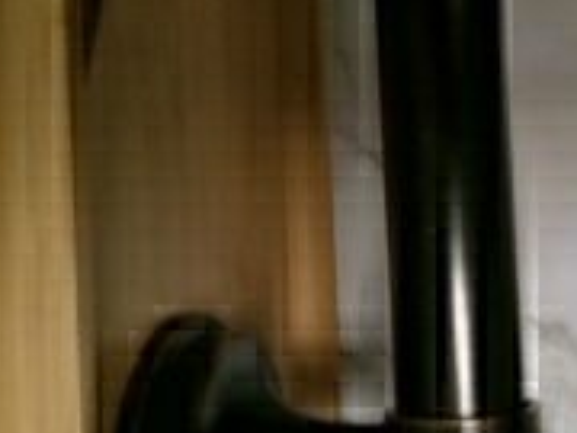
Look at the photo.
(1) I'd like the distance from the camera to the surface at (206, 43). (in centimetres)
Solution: 18.4 centimetres
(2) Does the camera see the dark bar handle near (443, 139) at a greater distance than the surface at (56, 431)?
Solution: yes
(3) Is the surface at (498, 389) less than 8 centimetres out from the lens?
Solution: no
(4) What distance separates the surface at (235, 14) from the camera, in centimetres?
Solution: 19.7 centimetres
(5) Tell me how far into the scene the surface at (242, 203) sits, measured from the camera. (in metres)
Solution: 0.197 metres
